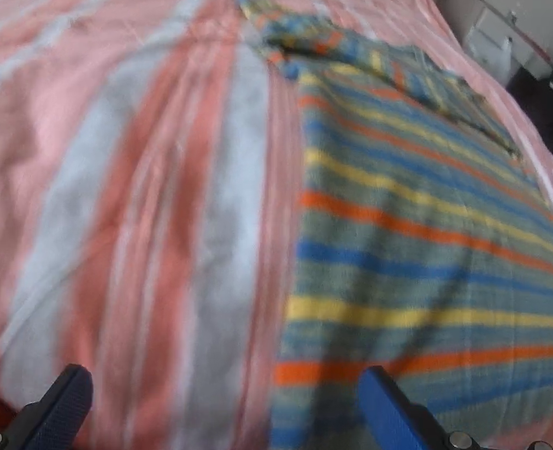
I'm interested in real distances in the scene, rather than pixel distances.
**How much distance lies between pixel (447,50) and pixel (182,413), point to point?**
about 872 millimeters

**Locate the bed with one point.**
(63,175)

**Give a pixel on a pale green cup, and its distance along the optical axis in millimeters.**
not found

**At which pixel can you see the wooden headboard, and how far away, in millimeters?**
not in view

